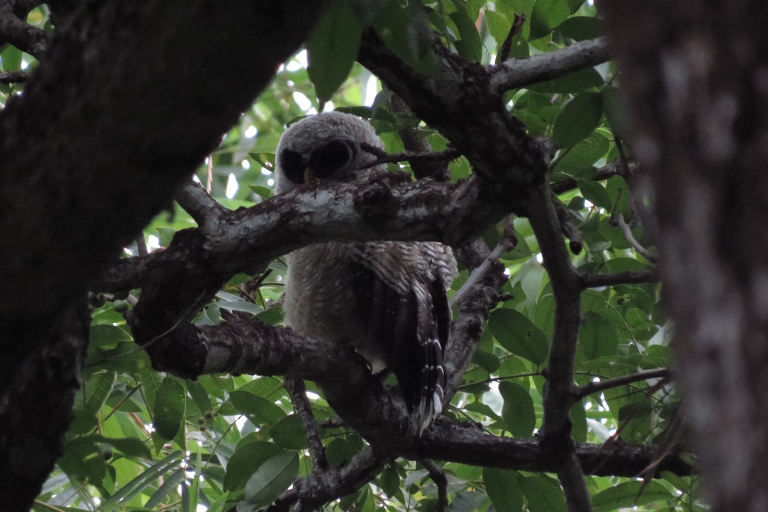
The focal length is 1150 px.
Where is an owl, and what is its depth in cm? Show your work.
Pixel: (367, 273)
Opposite edges: (300, 121), (431, 420)
Apparent span = √((431 - 300)² + (420 - 121)²) = 326 px
Physical span ≈ 39.0 cm
Depth = focal length × physical span / apparent span = 1150 × 39.0 / 326 = 137.6 cm
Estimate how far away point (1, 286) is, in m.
0.765
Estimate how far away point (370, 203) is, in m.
1.002
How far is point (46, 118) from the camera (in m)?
0.746
